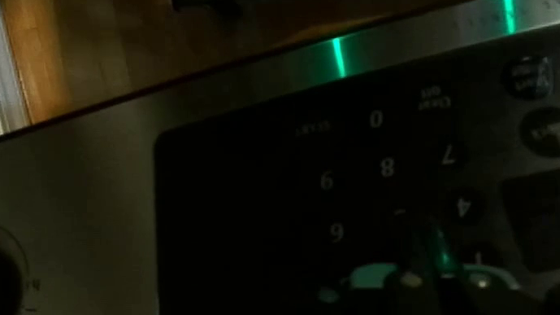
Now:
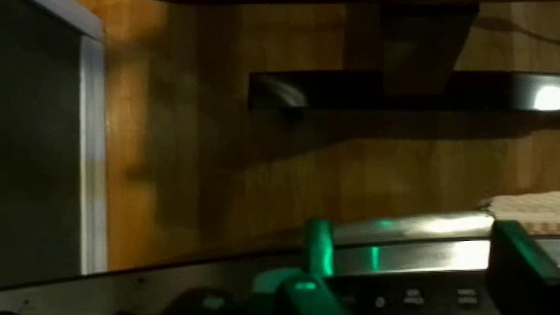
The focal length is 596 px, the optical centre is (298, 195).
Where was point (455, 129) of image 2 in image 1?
out of view
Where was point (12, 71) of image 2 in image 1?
out of view
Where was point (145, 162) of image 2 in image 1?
[71, 100]
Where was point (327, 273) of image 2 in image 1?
on the gripper
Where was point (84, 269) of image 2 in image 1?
hidden
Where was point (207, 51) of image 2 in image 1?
out of view
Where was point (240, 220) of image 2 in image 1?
hidden
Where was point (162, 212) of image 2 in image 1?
hidden
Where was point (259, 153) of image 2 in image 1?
[200, 65]
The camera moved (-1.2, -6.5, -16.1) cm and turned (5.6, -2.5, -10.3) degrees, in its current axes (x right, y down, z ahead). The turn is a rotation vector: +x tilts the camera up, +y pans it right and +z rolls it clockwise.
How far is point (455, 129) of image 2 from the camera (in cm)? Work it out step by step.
Match in image 1: out of view, so can't triangulate
Depth ≈ 122.2 cm
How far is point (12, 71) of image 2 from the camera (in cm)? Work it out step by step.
Match in image 1: out of view, so can't triangulate
Depth ≈ 104.8 cm
